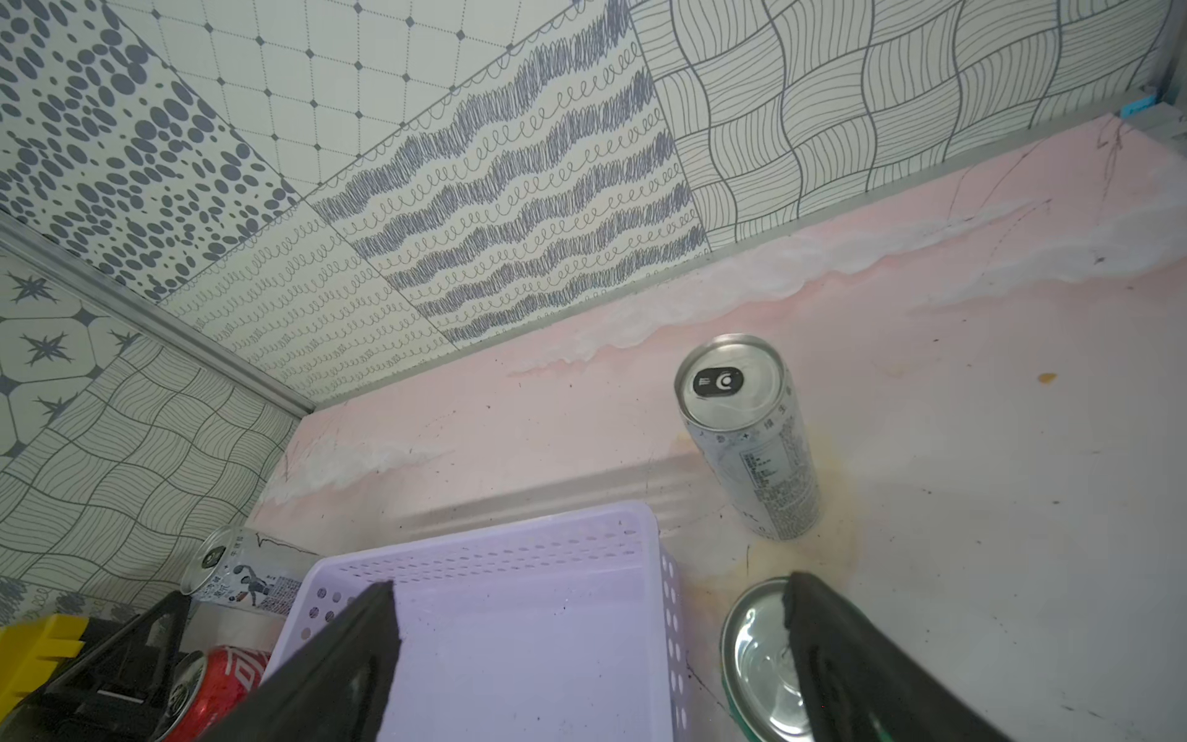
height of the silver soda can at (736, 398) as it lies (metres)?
I'd say 0.146m.
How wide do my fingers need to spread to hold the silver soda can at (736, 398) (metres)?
Maybe 0.049m.
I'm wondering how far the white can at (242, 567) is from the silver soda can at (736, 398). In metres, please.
Around 0.423m.
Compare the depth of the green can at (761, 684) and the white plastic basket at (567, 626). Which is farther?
the white plastic basket
